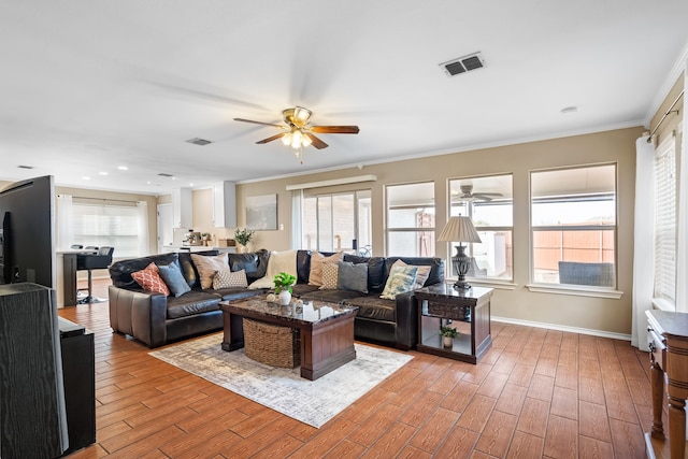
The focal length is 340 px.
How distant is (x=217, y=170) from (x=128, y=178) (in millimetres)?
2539

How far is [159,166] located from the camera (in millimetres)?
6363

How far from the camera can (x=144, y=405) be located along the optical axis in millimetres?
2441

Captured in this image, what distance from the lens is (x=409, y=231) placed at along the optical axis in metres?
5.81

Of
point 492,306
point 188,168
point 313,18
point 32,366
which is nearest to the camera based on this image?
point 32,366

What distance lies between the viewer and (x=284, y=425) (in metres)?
2.19

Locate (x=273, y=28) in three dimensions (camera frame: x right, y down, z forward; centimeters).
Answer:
(-44, -125, 212)

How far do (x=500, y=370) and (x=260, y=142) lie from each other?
11.0 ft

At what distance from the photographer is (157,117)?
3.72 metres

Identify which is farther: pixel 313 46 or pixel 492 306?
pixel 492 306

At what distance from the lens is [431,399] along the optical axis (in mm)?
2547

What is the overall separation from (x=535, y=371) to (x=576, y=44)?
2.64 metres

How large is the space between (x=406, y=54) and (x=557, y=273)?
3633 millimetres

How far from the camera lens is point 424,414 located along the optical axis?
2336 mm

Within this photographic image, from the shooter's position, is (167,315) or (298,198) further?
(298,198)

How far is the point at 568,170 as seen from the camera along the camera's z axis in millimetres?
4438

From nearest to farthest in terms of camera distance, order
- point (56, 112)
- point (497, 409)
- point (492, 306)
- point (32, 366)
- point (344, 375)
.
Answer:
1. point (32, 366)
2. point (497, 409)
3. point (344, 375)
4. point (56, 112)
5. point (492, 306)

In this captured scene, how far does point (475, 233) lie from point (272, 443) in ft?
8.66

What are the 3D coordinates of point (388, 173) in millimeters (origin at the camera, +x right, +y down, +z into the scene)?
(778, -975, 5953)

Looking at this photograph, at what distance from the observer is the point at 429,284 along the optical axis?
13.7ft

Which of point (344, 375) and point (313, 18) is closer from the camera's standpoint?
point (313, 18)

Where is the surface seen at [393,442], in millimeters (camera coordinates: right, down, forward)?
(297, 1263, 2025)

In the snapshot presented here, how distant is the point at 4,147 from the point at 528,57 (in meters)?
6.63
